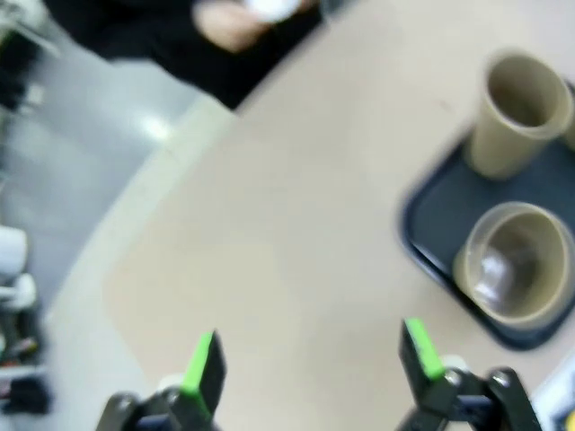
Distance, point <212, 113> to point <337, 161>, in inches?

55

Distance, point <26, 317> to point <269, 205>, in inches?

101

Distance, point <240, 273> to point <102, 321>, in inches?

67

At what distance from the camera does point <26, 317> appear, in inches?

73

